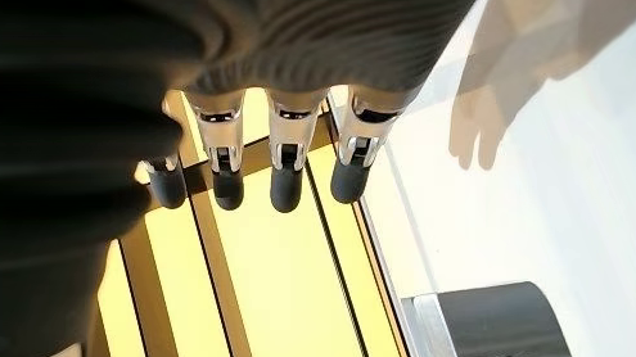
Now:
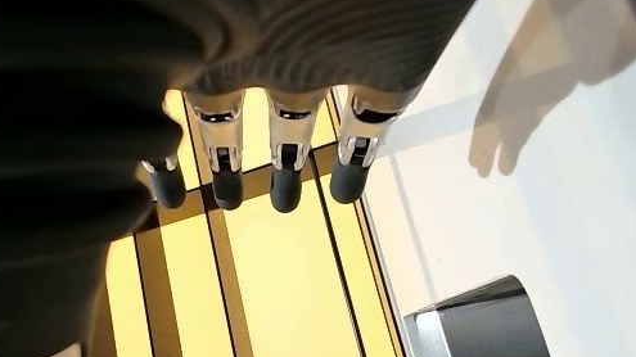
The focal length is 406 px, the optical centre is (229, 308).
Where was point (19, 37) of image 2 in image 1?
on the gripper
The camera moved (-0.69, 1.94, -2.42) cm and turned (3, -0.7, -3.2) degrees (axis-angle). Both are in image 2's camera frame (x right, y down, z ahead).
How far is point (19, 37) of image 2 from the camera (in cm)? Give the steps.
In image 1: it moves with the camera, so can't triangulate
Depth ≈ 4.4 cm
